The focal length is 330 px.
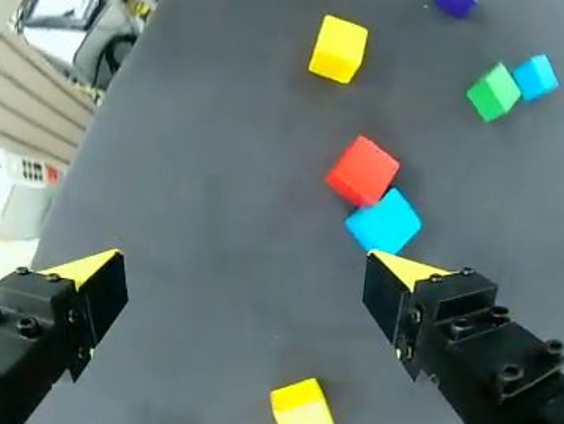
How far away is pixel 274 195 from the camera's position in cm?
20.5

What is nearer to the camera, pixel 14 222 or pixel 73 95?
pixel 73 95

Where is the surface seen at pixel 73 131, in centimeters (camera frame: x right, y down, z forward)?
(-38.0, -13.1, 50.7)

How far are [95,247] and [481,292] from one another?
21.0cm

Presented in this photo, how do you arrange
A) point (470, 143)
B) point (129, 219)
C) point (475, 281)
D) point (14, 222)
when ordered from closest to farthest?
point (475, 281)
point (129, 219)
point (470, 143)
point (14, 222)

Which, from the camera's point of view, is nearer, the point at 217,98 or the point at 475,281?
the point at 475,281

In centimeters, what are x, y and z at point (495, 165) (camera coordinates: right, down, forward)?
(16.7, -2.7, 22.0)

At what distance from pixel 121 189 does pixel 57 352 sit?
0.154 m

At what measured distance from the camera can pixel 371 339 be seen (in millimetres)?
207

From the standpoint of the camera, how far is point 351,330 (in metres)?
0.206

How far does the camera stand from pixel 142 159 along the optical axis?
19.9cm

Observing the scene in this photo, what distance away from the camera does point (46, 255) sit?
0.191 m

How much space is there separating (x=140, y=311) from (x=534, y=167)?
1.053 ft

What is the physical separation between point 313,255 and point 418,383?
13.3 cm

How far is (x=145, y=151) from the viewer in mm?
200

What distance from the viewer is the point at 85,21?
0.591m

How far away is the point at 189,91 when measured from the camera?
20.3 cm

